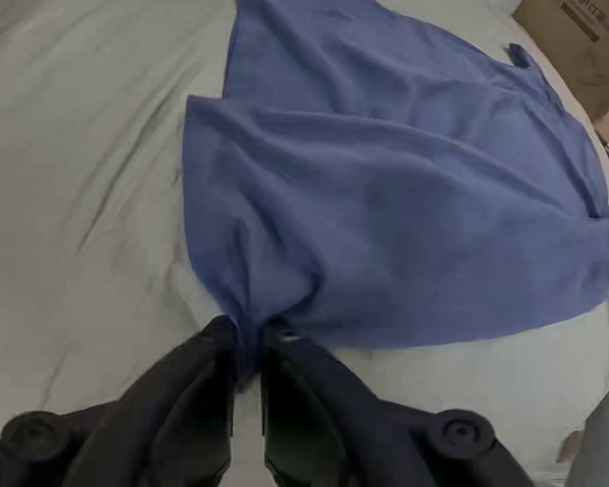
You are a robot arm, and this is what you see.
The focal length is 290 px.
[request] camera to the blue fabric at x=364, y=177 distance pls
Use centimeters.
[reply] 16.3
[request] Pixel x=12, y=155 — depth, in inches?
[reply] 4.1
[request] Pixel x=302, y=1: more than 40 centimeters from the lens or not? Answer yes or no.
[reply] no
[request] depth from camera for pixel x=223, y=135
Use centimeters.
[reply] 14.7
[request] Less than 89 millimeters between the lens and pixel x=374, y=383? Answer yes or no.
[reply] no
